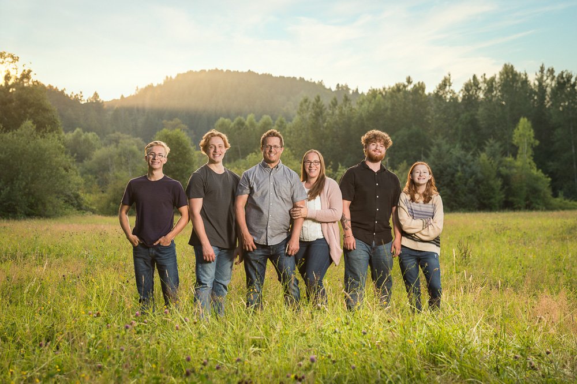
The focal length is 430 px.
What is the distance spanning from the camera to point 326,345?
11.9 feet

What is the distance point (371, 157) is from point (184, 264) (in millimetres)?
4700

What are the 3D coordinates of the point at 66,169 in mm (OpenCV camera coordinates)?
(-16943, -1736, 32719)

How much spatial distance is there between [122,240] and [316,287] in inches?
361

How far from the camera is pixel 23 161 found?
26.6 meters

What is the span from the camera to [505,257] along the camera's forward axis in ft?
33.7

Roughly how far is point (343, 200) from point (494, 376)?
8.28 ft

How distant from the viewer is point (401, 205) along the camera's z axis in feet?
17.3

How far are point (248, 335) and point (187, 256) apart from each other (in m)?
6.45

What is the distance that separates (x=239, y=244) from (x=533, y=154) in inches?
2443

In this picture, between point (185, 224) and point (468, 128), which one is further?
point (468, 128)

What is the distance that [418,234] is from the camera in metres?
5.09

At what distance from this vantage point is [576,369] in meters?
3.49

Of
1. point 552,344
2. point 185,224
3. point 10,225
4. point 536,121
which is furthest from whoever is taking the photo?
point 536,121

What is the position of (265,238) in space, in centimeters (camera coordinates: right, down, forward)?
(-25, 52, 477)

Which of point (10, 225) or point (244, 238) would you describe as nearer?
point (244, 238)

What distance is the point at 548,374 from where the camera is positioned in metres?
3.31

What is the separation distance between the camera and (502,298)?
6109 mm

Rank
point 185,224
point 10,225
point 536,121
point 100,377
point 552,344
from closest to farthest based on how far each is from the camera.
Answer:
point 100,377
point 552,344
point 185,224
point 10,225
point 536,121

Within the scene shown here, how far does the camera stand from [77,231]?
15281 millimetres

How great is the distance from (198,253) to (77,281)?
9.53ft

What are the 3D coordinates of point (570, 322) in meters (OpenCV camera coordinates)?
(3.42, 1.59, 5.21)
